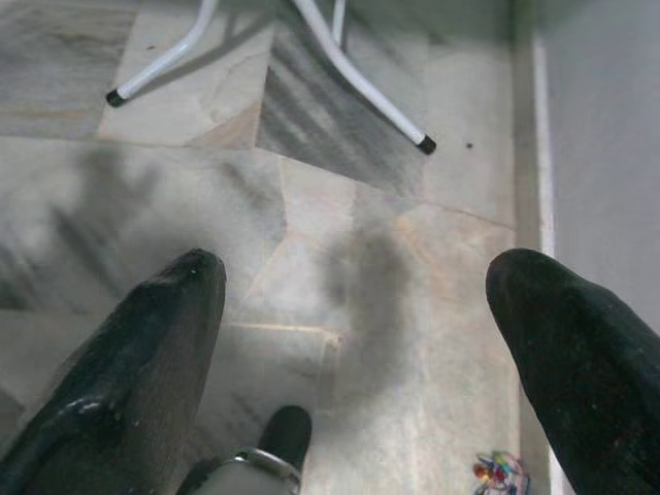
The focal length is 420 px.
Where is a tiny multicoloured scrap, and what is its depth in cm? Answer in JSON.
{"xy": [493, 472], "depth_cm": 62.8}
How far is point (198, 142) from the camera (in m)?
0.78
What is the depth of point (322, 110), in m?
0.81
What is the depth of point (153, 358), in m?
0.06
